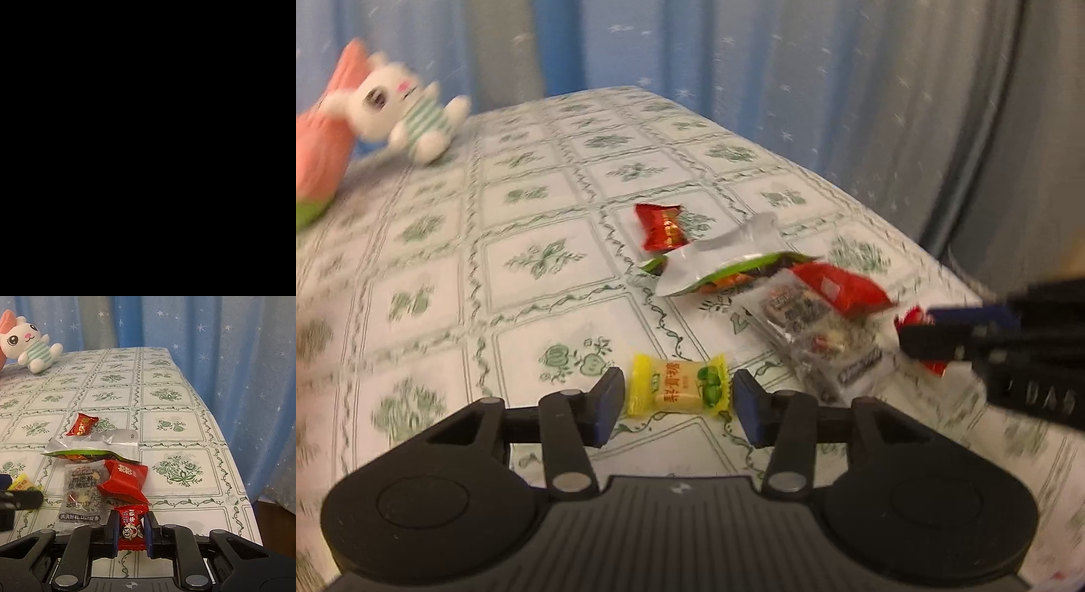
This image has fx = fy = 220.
Work out how far the red pouch @ x=126, y=479 is from the camera's viewpoint. Answer: about 19.8 cm
Quick one: depth of the point at x=180, y=542? Answer: about 8.0 cm
From the point at x=247, y=510, how far is the red pouch @ x=126, y=479? Answer: about 12.1 cm
Which sits in front relative to the camera, the point at x=247, y=510 or the small red candy @ x=131, y=526? Answer: the small red candy @ x=131, y=526
How far away does the point at x=19, y=473 sit from the point where this was shot? Answer: about 23.5 cm
What distance is there between the point at x=180, y=542 and the small red candy @ x=131, y=526? Answer: about 5.5 cm
